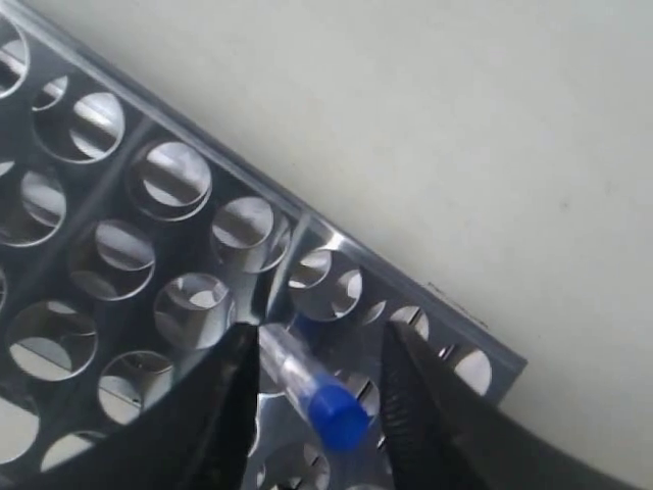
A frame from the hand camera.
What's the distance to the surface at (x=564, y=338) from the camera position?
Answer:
Looks like 26.5 centimetres.
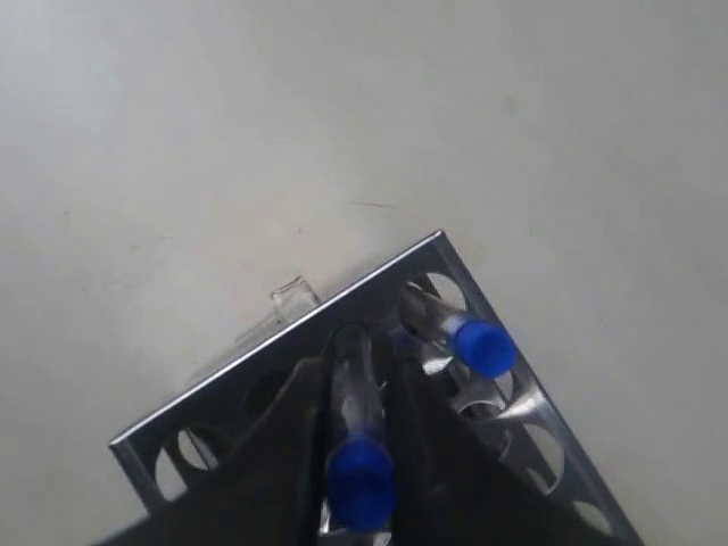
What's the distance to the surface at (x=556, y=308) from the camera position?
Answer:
Looks like 26.4 centimetres.
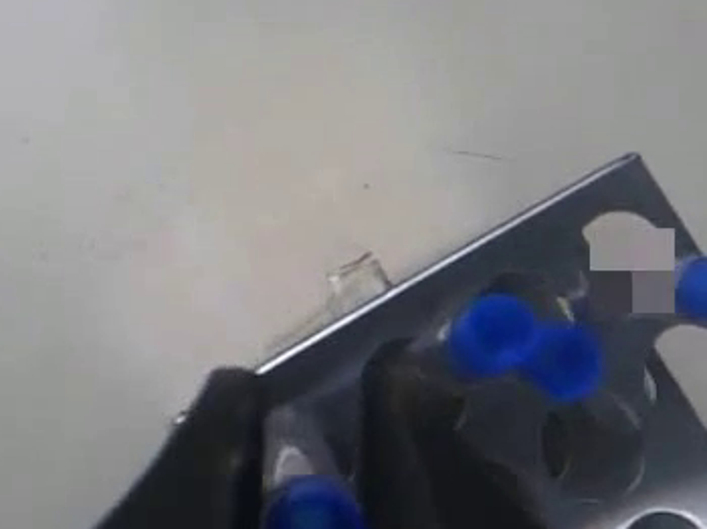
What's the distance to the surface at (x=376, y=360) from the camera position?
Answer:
Looks like 19.0 centimetres.
